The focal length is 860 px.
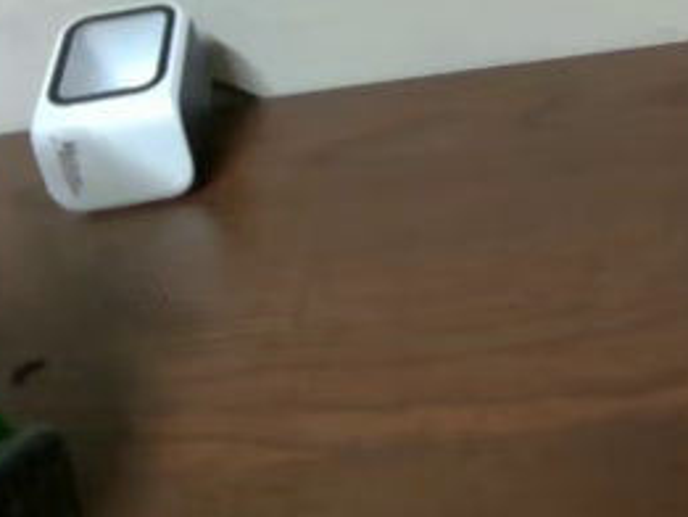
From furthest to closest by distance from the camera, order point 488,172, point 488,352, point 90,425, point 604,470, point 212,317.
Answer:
point 488,172, point 212,317, point 90,425, point 488,352, point 604,470

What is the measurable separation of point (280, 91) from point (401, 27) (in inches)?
4.04

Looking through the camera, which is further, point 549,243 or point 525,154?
point 525,154

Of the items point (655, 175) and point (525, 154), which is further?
point (525, 154)

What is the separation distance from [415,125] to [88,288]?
0.21 m

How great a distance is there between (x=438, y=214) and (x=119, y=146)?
7.54 inches

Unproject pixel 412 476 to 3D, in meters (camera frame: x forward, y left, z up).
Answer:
(0.314, -0.026, -0.078)

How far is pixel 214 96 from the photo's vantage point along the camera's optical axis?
639mm

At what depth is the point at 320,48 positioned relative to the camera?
604 millimetres

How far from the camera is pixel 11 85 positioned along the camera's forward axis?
664 mm

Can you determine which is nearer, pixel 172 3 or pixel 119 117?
pixel 119 117

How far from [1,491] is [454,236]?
1.160ft

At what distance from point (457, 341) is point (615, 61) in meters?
0.28

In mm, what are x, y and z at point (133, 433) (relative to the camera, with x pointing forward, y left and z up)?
(375, 83, -70)

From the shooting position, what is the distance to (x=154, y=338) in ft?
1.39

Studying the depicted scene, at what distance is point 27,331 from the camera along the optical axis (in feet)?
1.51

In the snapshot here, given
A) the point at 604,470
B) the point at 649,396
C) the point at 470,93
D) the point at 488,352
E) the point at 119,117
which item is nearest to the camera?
the point at 604,470

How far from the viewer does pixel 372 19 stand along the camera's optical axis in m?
0.58

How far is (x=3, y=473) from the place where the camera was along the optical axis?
9.0cm

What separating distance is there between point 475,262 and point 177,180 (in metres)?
0.20

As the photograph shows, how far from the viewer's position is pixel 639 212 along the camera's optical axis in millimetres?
405

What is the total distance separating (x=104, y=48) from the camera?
0.55m

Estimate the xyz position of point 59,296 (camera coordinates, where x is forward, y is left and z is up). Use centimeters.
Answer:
(47.8, 14.3, -1.8)
